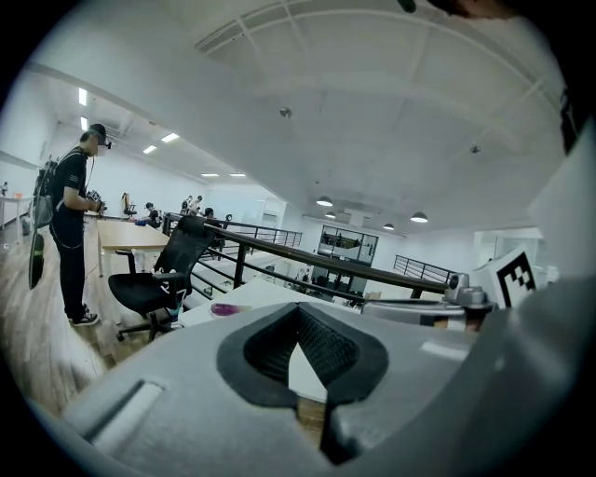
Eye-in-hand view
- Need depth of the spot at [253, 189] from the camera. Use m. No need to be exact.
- about 5.71 m
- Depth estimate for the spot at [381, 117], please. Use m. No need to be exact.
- about 2.00 m
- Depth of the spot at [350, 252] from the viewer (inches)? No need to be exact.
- about 290 in
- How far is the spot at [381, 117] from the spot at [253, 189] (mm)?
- about 5116 mm
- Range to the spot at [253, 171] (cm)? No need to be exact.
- about 317 cm
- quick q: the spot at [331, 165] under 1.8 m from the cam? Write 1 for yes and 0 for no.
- 0
